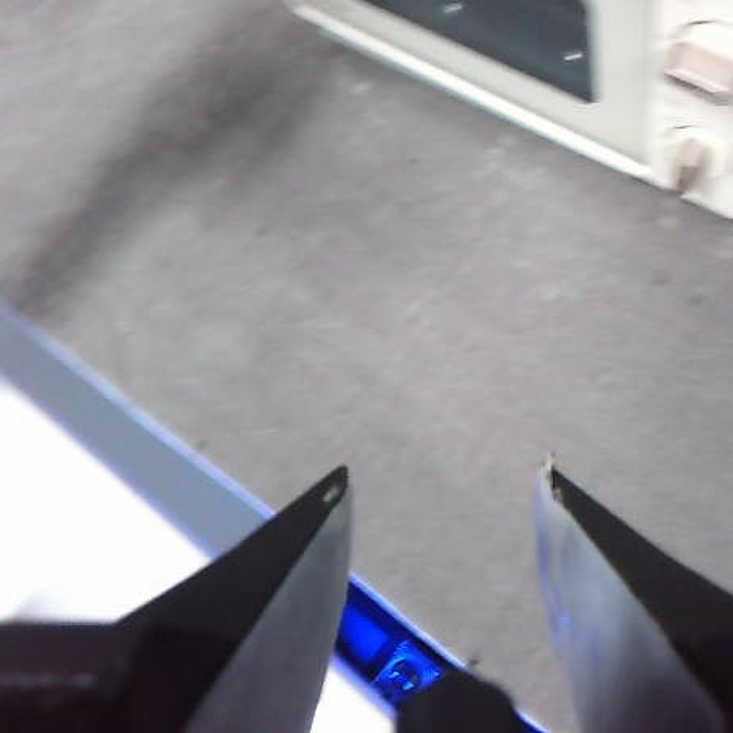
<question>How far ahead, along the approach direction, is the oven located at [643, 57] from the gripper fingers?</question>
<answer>About 27.0 cm</answer>
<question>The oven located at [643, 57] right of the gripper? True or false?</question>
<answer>True</answer>
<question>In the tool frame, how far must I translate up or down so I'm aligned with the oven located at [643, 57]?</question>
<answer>Up 7.5 cm</answer>
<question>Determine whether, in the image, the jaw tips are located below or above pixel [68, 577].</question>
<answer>Above</answer>
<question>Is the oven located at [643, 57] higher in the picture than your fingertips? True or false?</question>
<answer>True</answer>
